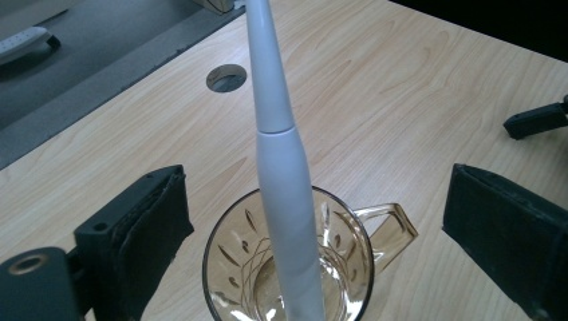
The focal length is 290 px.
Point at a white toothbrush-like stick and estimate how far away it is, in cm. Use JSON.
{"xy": [281, 175], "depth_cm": 11.6}
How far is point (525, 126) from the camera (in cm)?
25.2
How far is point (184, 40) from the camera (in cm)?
138.8
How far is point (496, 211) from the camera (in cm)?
7.3
